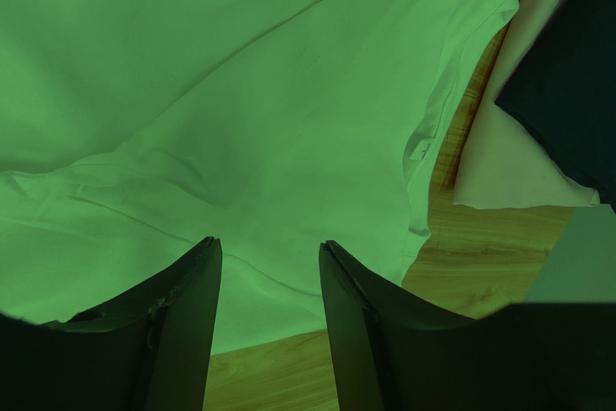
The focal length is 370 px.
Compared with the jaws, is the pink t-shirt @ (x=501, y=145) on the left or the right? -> right
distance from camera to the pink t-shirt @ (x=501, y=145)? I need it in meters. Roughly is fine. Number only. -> 0.25
